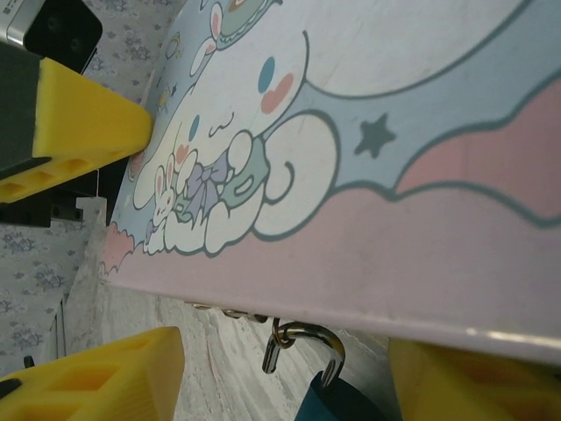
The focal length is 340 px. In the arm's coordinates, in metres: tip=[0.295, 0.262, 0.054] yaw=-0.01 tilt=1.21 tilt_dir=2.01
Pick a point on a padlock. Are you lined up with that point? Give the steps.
Padlock: pixel (337, 399)
Where the gripper would land, going straight down: (374, 354)
Offset right in the image: about -0.004 m
Offset up in the image: about -0.014 m
Image right, in the arm's axes = (cos(yaw), sin(yaw)) = (cos(-0.01), sin(-0.01)) = (1.000, -0.010)
Image up, in the arm's axes = (-sin(yaw), cos(yaw)) = (0.010, 1.000)
Move = offset right * image right + offset up * image up = -0.004 * (1.000, -0.010) + (-0.014) * (0.010, 1.000) = (-0.004, -0.014) m
Goal = tip + move = (0.295, 0.262) + (-0.004, -0.014) = (0.291, 0.248) m
Length of the move = sqrt((-0.004)^2 + (-0.014)^2) = 0.015 m
Lined up (within 0.02 m)? 0.015 < 0.02, so yes
